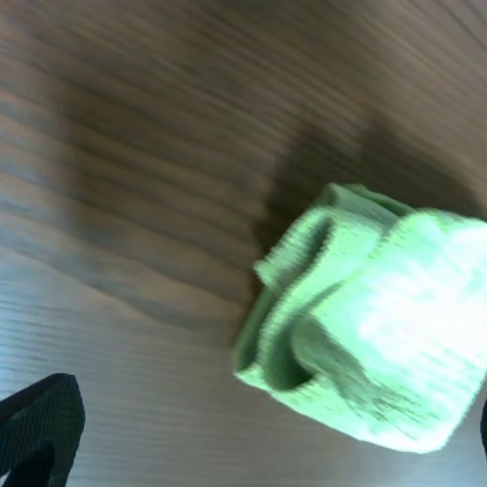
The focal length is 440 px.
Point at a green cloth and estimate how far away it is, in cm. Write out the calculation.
Location: (384, 311)
Endpoints: (327, 425), (420, 210)
Size in pixels = √((420 - 327)² + (425 - 210)²) = 234 px
Real size ≈ 10.1 cm
Distance = focal length · real size / size in pixels = 440 · 10.1 / 234 = 19.0 cm
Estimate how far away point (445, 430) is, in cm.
24.1
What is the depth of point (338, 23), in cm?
21.2
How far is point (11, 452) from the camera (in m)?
0.072
